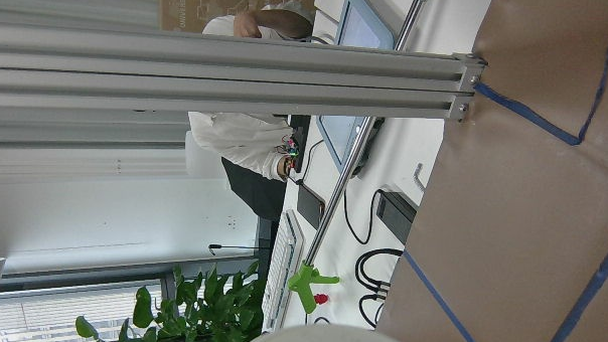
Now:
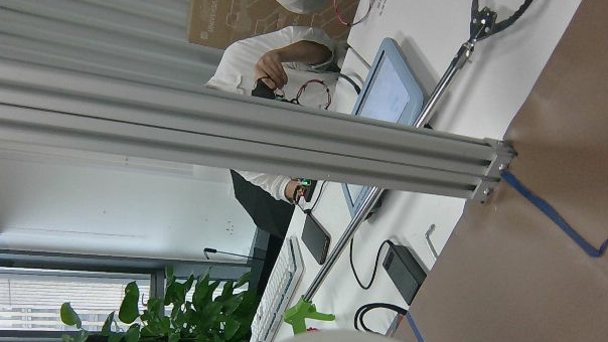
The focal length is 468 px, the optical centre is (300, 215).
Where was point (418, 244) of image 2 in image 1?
[408, 188]
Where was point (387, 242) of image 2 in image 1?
[378, 192]
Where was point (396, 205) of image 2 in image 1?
[382, 154]
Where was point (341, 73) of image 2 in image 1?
[313, 36]
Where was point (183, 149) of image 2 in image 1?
[147, 95]
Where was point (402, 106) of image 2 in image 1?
hidden
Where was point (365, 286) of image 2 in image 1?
[364, 241]
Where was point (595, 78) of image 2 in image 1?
out of view
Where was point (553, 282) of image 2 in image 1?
[537, 181]
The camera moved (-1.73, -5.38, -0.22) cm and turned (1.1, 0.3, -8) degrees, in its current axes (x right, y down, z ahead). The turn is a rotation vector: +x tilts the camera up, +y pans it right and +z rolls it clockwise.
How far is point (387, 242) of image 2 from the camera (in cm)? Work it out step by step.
In image 1: (378, 192)
Lens distortion: small
Without the rotation = (378, 192) rotated by (-1.1, -0.3, 8) degrees = (377, 212)
Parallax in y = 212 - 242 = -30 px
Pixels from centre = 212 - 215 = -3 px
Depth = (focal length * move down - pixels from centre * move ahead) / parallax = (468 * (-5.38) - (-3) * (-0.22)) / (-30) = (-2517.84 - 0.66) / (-30) = -2518.5 / (-30) = 84.0 cm
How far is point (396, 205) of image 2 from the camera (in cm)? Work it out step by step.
In image 1: (382, 154)
Lens distortion: small
Without the rotation = (382, 154) rotated by (-1.1, -0.3, 8) degrees = (386, 175)
Parallax in y = 175 - 205 = -30 px
Pixels from centre = 175 - 215 = -40 px
Depth = (focal length * move down - pixels from centre * move ahead) / parallax = (468 * (-5.38) - (-40) * (-0.22)) / (-30) = (-2517.84 - 8.8) / (-30) = -2526.64 / (-30) = 84.2 cm
